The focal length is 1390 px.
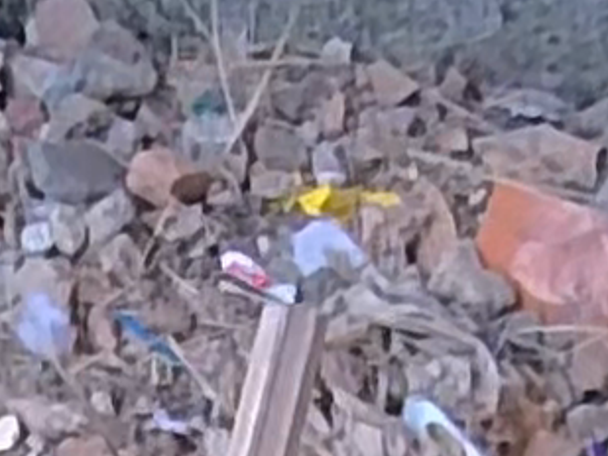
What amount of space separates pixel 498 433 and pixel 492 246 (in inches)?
9.86

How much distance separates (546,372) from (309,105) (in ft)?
1.42

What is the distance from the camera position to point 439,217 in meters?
1.39

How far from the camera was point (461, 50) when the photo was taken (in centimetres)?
161.0

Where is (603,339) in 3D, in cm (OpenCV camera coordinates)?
(26.1, 9.8, 124.2)

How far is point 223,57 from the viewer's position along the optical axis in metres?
1.56

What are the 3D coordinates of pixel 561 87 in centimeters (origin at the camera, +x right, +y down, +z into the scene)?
(29.1, -15.9, 163.1)

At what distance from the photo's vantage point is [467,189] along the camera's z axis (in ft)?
4.75

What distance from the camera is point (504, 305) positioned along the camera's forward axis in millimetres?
1298

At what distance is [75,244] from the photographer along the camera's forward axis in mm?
1310

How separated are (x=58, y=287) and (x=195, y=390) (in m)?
0.17

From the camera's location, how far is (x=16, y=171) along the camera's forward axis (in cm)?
139.0

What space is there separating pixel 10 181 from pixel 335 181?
13.29 inches

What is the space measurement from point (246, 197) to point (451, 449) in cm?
41.9

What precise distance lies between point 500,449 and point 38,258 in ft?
1.52

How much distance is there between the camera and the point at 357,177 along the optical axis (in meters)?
1.46

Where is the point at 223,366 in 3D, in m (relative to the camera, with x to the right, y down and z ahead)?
(-0.071, 0.122, 1.215)

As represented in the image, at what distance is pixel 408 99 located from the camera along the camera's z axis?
1567mm
